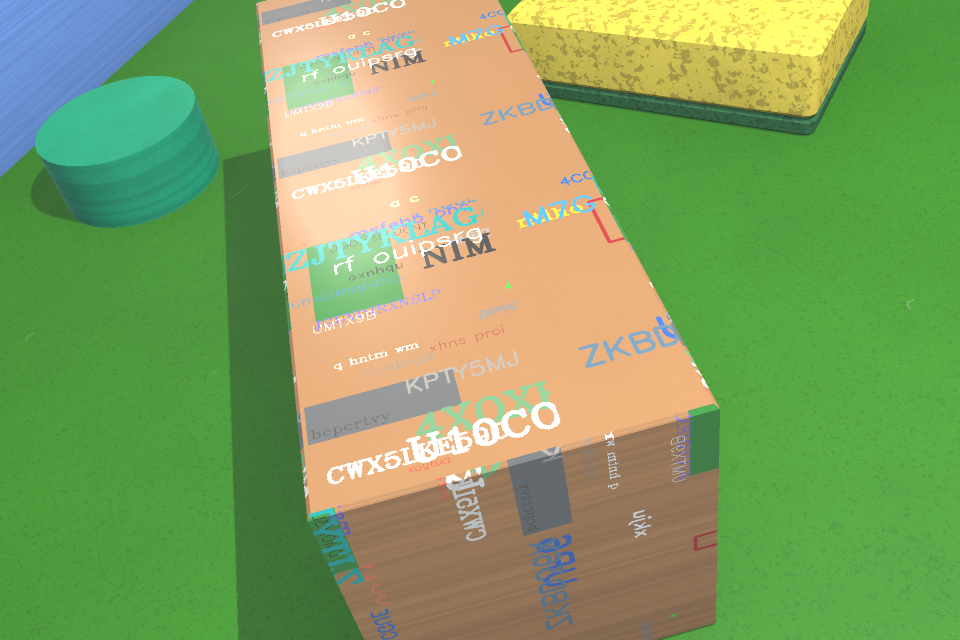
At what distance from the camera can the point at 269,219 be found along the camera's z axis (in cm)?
33.9

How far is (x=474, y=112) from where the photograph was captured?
23.4 centimetres

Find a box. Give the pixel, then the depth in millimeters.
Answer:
[475, 342], 177 millimeters

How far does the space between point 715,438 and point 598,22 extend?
0.699 ft

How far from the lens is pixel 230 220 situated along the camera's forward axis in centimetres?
34.2

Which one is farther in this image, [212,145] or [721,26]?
[212,145]

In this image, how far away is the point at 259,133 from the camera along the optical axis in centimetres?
38.2

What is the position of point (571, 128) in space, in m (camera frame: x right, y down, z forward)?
(0.033, -0.069, 0.350)

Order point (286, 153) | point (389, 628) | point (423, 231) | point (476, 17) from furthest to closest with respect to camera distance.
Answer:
point (476, 17) → point (286, 153) → point (423, 231) → point (389, 628)

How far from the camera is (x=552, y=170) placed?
21.2 cm

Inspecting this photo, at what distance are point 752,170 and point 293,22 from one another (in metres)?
0.151

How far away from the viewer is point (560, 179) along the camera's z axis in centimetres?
20.9

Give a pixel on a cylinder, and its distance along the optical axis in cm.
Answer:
[129,151], 33.4 cm

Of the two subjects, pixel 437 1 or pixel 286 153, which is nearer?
pixel 286 153

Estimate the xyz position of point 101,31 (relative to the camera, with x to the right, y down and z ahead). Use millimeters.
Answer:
(-167, -127, 429)

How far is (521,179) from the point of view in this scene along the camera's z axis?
0.694 ft

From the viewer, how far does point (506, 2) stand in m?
0.430

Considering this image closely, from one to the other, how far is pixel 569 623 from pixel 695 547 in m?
0.030

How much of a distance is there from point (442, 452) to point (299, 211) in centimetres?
8.0
